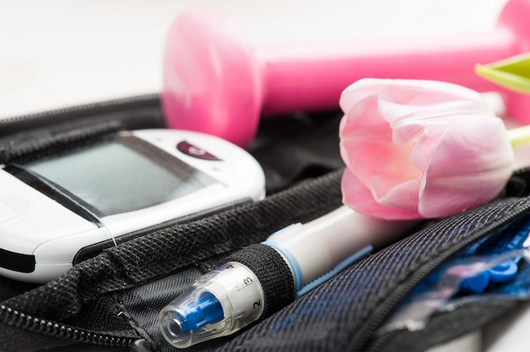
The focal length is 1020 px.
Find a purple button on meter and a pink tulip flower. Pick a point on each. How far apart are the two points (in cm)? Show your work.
Purple button on meter: at (195, 151), depth ≈ 35.6 cm
Pink tulip flower: at (421, 148), depth ≈ 29.3 cm
Gap in the image plane ≈ 6.9 cm
Depth gap = 35.6 - 29.3 = 6.3 cm
Distance = √(gap in the image plane² + depth gap²) = √(6.9² + 6.3²) = 9.3 cm
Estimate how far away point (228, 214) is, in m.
0.318
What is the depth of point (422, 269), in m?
0.265
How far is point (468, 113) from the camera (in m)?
0.302
